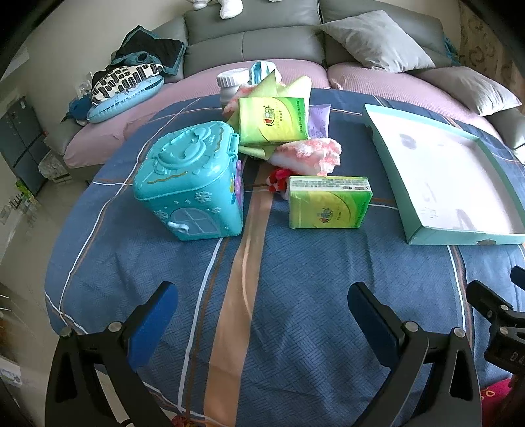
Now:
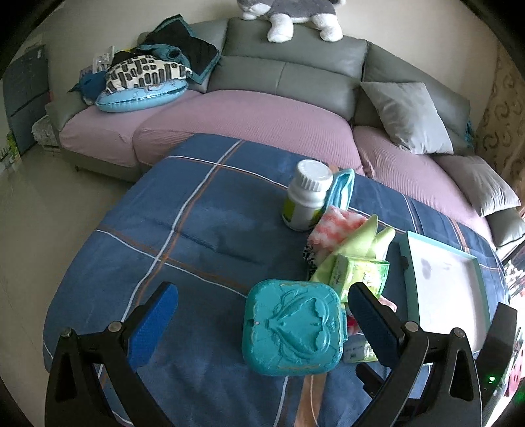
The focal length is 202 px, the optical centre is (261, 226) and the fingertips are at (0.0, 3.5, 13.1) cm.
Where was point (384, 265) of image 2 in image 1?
[294, 99]
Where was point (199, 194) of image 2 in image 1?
[159, 133]
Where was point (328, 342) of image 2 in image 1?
[201, 151]
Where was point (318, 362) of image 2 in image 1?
[186, 169]
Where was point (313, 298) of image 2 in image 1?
[195, 128]
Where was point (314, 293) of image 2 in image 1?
[199, 125]
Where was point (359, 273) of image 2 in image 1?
[255, 106]
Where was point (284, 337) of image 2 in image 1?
[161, 158]
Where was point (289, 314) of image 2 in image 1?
[170, 143]
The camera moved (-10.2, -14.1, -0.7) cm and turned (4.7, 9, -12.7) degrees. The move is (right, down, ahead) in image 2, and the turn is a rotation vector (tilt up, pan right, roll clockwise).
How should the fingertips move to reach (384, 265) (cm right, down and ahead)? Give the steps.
Match in image 1: (294, 99)
Lens distortion: too large to triangulate
Depth ≈ 18.2 cm
Right of the camera ≈ 13.0 cm
Down from the camera ≈ 4.1 cm
From the fingertips = (right, down, depth) - fingertips = (13.0, 4.1, 18.2) - (0.0, 3.5, 13.1) = (13.0, 0.6, 5.1) cm
Would closing now pinch that exact spot? no
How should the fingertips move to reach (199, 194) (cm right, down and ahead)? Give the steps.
Match in image 1: (159, 133)
Lens distortion: too large to triangulate
Depth ≈ 31.0 cm
Right of the camera ≈ -9.9 cm
Down from the camera ≈ -5.1 cm
From the fingertips = (right, down, depth) - fingertips = (-9.9, -5.1, 31.0) - (0.0, 3.5, 13.1) = (-9.9, -8.6, 17.9) cm
Would closing now pinch that exact spot? no
